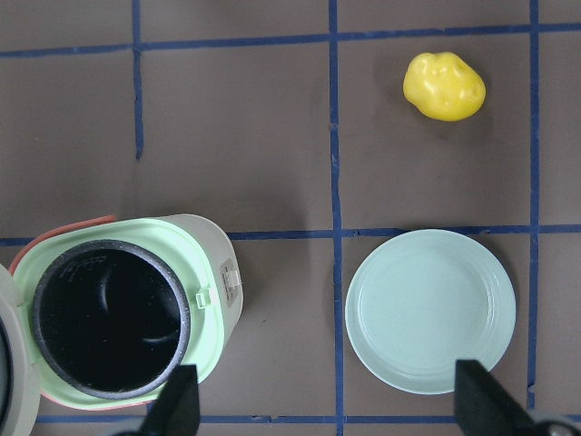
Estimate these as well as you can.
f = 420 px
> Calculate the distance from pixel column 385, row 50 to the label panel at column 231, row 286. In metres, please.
0.333 m
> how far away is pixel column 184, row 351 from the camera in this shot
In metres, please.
0.357 m
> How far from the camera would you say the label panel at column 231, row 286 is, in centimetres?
44.1 cm
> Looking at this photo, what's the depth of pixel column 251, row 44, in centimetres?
51.7 cm
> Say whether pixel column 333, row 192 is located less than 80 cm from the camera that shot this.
yep
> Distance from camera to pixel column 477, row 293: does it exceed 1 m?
nope
